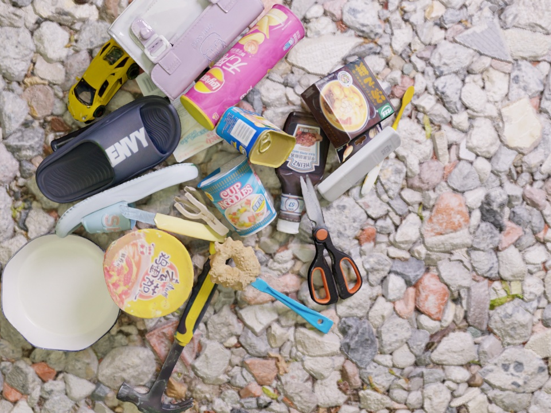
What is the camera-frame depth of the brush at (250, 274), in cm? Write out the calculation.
Opposite edges: (211, 264), (333, 321)
Actual span across the view ≈ 22.2 cm
Apparent span = √((333 − 211)² + (321 − 264)²) = 135 px
Focal length ≈ 530 px
Depth = focal length × actual span ÷ apparent span = 530 × 22.2 ÷ 135 = 87.2 cm
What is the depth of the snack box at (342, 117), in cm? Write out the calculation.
Opposite edges: (327, 74), (368, 142)
Actual span across the view ≈ 12.3 cm
Apparent span = √((368 − 327)² + (142 − 74)²) = 79 px
Depth = focal length × actual span ÷ apparent span = 530 × 12.3 ÷ 79 = 82.5 cm
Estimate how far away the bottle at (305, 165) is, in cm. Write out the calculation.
Opposite edges: (309, 114), (288, 233)
Actual span across the view ≈ 19.7 cm
Apparent span = √((309 − 288)² + (233 − 114)²) = 121 px
Depth = focal length × actual span ÷ apparent span = 530 × 19.7 ÷ 121 = 86.3 cm
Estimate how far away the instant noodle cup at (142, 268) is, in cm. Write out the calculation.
Opposite edges: (103, 273), (193, 273)
Actual span across the view ≈ 14.5 cm
Apparent span = 193 − 103 = 90 px
Depth = focal length × actual span ÷ apparent span = 530 × 14.5 ÷ 90 = 85.4 cm
